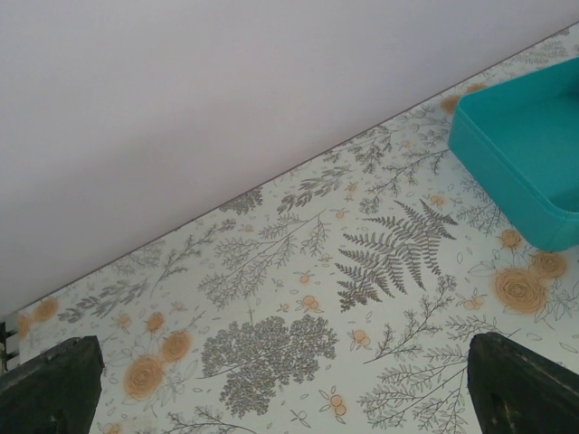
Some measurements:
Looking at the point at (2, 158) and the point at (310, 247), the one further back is the point at (310, 247).
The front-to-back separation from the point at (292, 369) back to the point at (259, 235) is 9.4 centimeters.
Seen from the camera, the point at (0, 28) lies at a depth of 27.2 centimeters.
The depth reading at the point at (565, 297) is 35.4 centimeters.
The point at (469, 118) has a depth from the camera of 42.0 centimeters.
